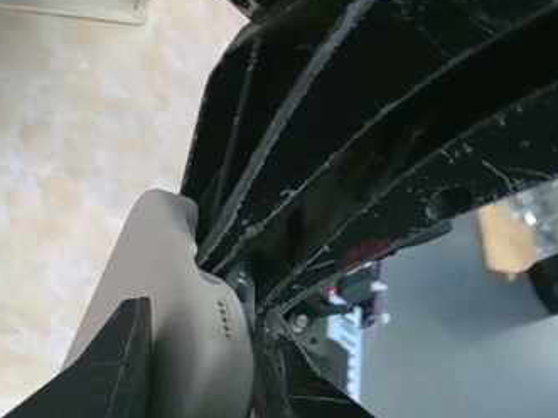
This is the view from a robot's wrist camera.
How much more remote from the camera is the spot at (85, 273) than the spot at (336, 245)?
approximately 27cm

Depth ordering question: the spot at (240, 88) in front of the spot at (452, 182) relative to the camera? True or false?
false

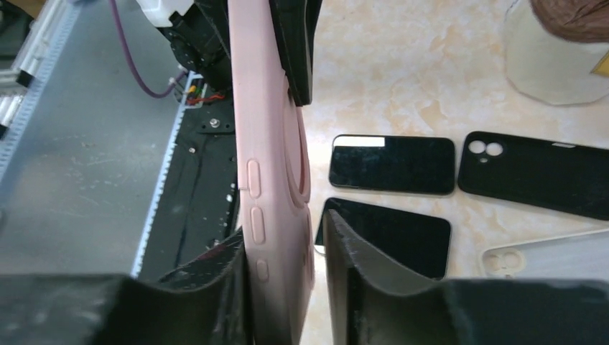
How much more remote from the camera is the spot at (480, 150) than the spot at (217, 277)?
approximately 29cm

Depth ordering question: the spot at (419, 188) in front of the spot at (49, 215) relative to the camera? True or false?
true

